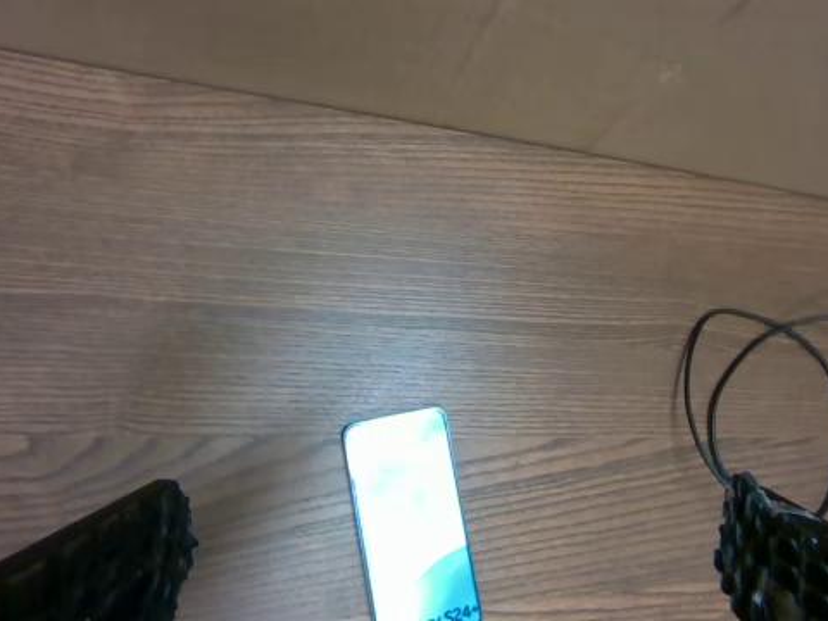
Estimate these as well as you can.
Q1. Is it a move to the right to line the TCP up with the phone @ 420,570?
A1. no

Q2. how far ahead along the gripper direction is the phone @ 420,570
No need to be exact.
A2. 20 centimeters

